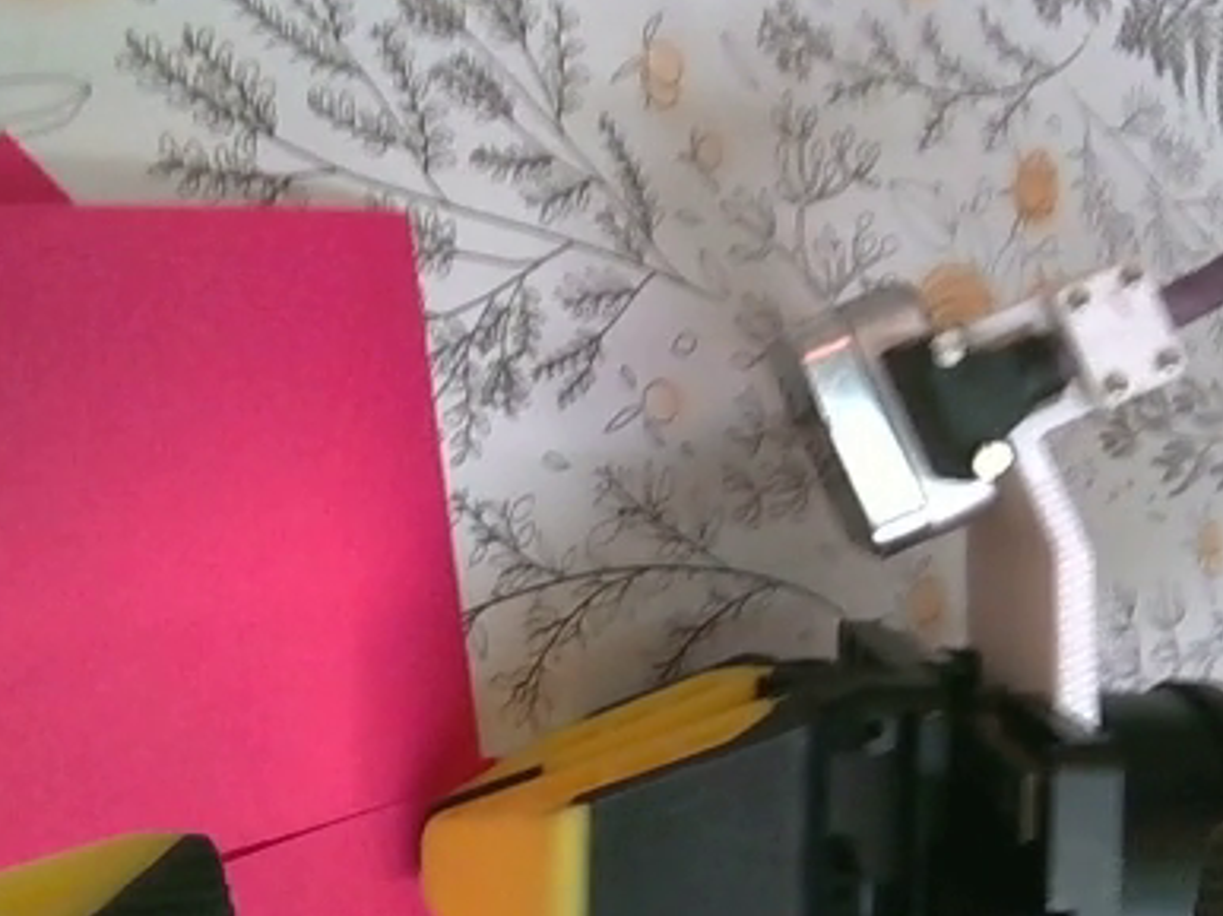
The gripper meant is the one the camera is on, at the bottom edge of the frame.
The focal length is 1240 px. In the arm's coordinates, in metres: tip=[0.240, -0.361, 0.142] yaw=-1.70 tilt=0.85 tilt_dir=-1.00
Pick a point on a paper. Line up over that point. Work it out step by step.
Paper: at (131, 442)
Going straight down, the gripper lands at: (183, 699)
Gap right in the image: about -0.008 m
Gap up in the image: about 0.038 m
Image right, in the arm's axes = (cos(yaw), sin(yaw)) = (cos(-1.70), sin(-1.70)) = (-0.129, -0.992)
Image up, in the arm's axes = (-sin(yaw), cos(yaw)) = (0.992, -0.129)
Move = gap right * image right + gap up * image up = -0.008 * (-0.129, -0.992) + 0.038 * (0.992, -0.129) = (0.039, 0.003) m
Goal = tip + move = (0.240, -0.361) + (0.039, 0.003) = (0.279, -0.358) m
Distance to move = sqrt(0.039^2 + 0.003^2) = 0.039 m
Already lined up (within 0.02 m)? 0.039 >= 0.02, so no
